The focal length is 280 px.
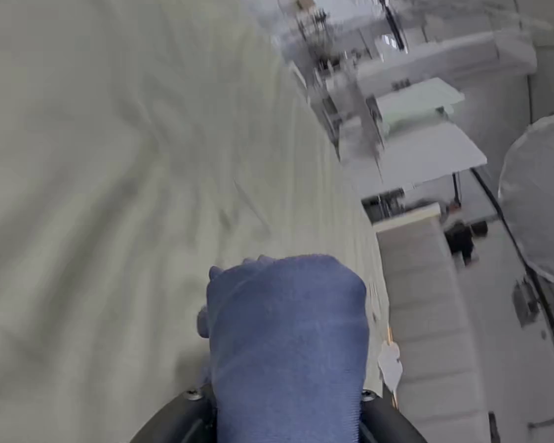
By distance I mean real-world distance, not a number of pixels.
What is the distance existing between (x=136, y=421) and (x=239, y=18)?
0.88m

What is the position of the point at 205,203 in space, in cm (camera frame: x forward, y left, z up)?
(28.9, 7.5, 2.0)

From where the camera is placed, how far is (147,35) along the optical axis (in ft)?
0.92

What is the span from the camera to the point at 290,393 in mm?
73

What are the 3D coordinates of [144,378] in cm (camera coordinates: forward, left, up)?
(15.9, 9.3, -10.5)

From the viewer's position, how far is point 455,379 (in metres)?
0.78

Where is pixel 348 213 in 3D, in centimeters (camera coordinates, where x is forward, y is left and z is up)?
(98.6, -25.6, 3.2)

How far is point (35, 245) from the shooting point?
0.13m

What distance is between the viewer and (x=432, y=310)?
1007 mm

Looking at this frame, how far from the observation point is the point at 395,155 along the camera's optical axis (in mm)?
3367

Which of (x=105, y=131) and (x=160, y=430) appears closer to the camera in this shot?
(x=160, y=430)

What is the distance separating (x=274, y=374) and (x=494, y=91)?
24.431 ft

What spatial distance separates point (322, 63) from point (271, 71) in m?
6.60

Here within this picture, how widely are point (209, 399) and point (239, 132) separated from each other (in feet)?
1.27

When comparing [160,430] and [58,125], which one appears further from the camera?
[58,125]

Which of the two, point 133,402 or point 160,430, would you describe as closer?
point 160,430

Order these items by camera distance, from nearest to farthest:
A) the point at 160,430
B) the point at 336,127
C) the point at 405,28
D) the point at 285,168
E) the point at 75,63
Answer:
the point at 160,430, the point at 75,63, the point at 285,168, the point at 336,127, the point at 405,28

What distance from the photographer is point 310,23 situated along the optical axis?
5.60 m

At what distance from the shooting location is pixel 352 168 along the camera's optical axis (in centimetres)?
361.8

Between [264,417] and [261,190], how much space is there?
1.206 ft

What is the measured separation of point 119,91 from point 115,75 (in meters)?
0.02

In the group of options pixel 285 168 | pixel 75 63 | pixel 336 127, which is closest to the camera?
pixel 75 63

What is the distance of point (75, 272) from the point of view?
145mm
